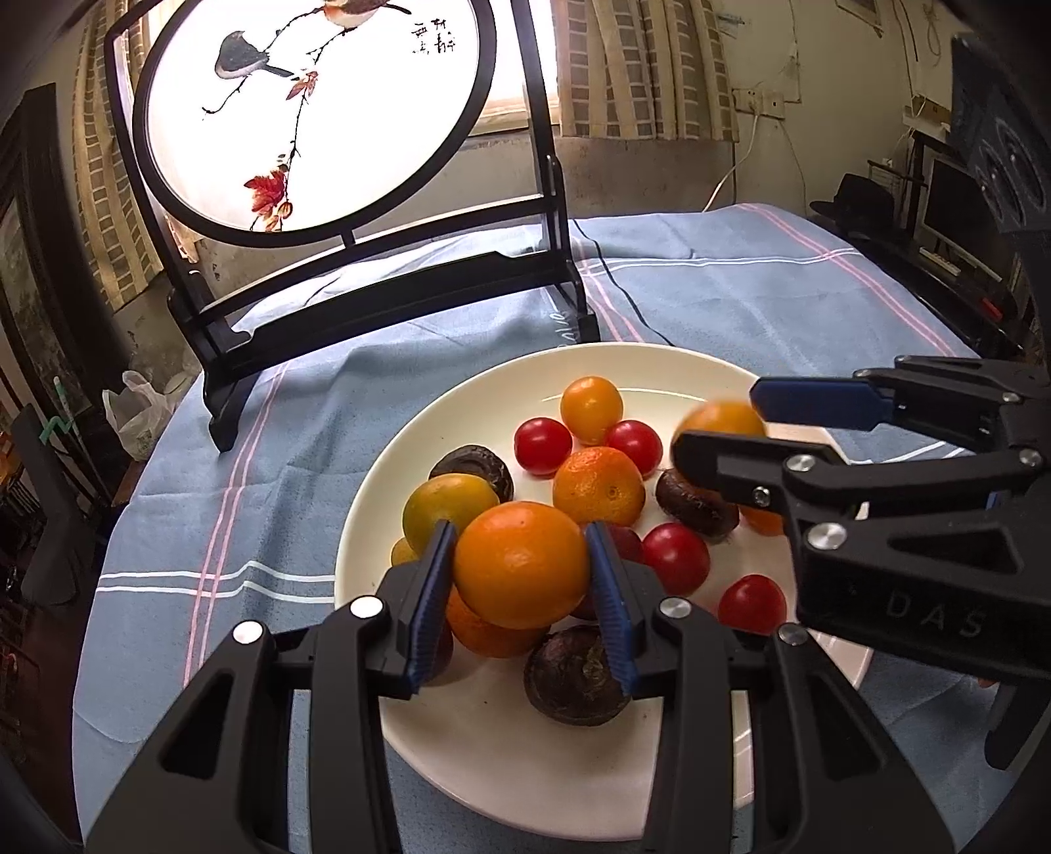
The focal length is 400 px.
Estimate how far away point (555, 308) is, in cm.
35.8
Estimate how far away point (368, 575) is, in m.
0.17
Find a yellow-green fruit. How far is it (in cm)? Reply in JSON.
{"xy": [458, 499], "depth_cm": 15.5}
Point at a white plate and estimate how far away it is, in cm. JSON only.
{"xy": [472, 734], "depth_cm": 12.7}
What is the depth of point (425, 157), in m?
0.25
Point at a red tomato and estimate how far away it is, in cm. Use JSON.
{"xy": [542, 440], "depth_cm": 20.6}
